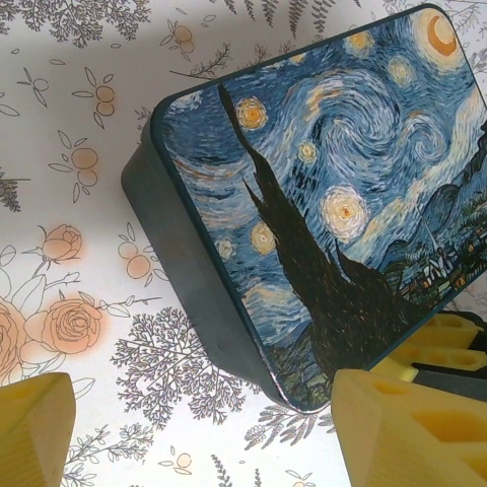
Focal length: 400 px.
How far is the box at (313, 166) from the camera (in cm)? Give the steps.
Actual size ≈ 12.5 cm
Opposite edges: (269, 62), (390, 349)
Apparent size = √((390 − 269)² + (349 − 62)²) = 311 px
Distance from the camera = focal length × actual size ÷ apparent size = 400 × 12.5 ÷ 311 = 16.1 cm
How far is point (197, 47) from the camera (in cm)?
23.0
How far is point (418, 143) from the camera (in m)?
0.179
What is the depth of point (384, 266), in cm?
16.5
